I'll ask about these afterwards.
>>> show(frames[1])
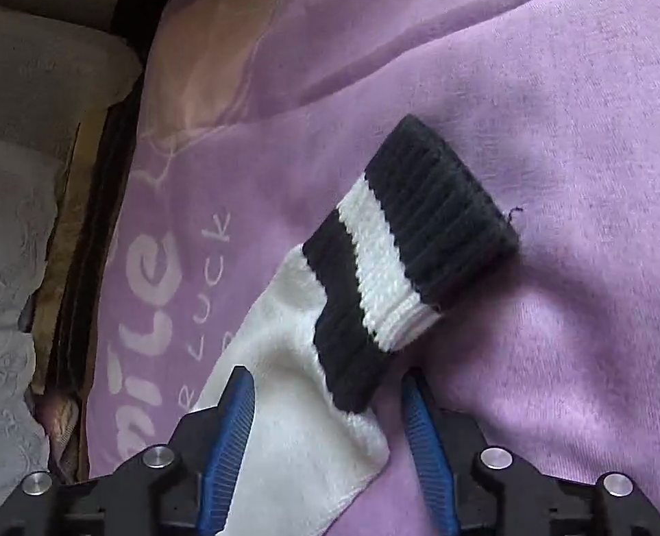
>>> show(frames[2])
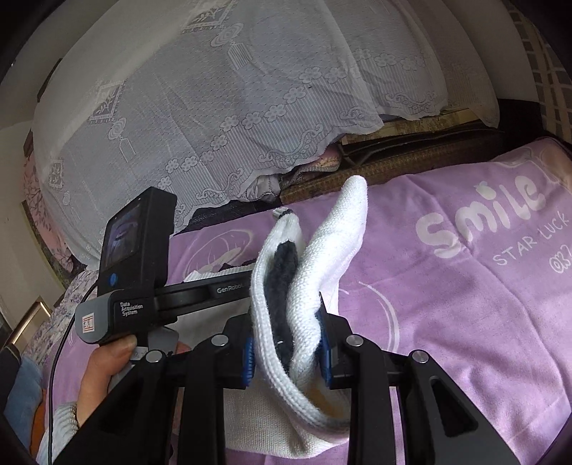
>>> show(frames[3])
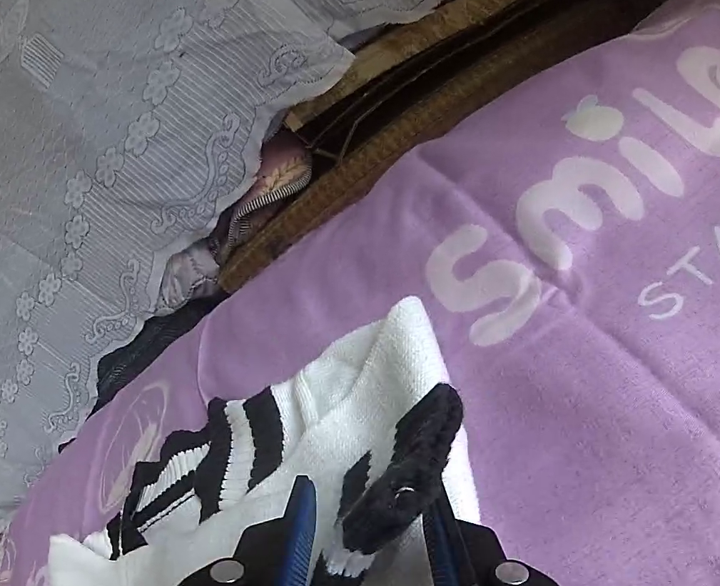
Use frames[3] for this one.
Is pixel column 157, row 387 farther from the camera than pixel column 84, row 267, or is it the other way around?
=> Pixel column 84, row 267.
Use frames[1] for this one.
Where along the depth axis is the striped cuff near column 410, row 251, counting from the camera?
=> Roughly 91 millimeters.
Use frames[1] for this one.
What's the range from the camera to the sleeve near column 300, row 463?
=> Roughly 136 millimeters.
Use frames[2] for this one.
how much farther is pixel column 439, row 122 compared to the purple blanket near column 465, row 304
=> Roughly 256 millimeters.
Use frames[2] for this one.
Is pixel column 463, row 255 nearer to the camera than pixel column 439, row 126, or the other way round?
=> Pixel column 463, row 255.
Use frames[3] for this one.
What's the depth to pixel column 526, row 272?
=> Roughly 192 millimeters.
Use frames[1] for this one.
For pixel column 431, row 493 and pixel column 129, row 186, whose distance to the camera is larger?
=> Pixel column 129, row 186.
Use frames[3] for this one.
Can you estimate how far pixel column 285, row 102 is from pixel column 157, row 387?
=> Roughly 311 millimeters.
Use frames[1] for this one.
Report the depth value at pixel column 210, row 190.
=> Roughly 240 millimeters.
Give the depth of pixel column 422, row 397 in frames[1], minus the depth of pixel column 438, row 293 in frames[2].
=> -70 millimeters.
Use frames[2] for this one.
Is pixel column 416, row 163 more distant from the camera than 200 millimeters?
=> Yep.
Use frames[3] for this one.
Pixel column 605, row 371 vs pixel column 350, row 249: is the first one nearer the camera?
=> Yep.
